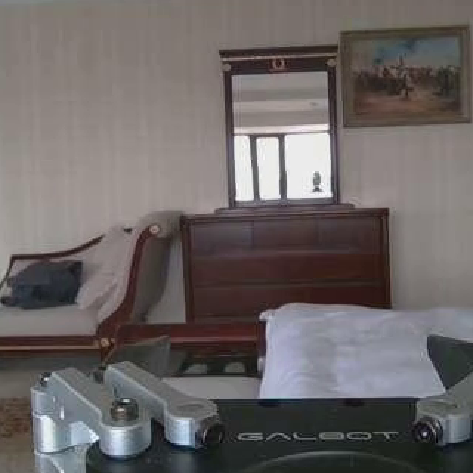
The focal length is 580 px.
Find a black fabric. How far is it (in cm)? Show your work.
Location: (48, 284)
Edge pixels: (9, 284), (79, 284)
Size in pixels = 79 - 9 = 70 px
Real size ≈ 38.0 cm
Depth = focal length · real size / size in pixels = 580 · 38.0 / 70 = 314.9 cm
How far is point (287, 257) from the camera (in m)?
3.228
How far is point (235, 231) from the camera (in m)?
3.228
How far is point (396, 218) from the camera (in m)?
3.684
